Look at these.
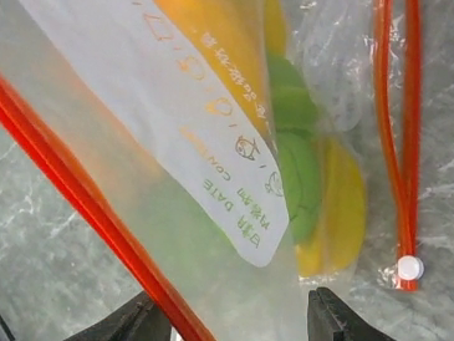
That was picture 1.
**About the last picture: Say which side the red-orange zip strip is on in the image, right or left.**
right

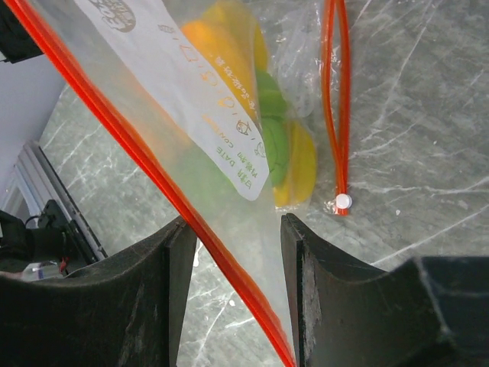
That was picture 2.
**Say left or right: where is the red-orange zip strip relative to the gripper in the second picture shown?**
right

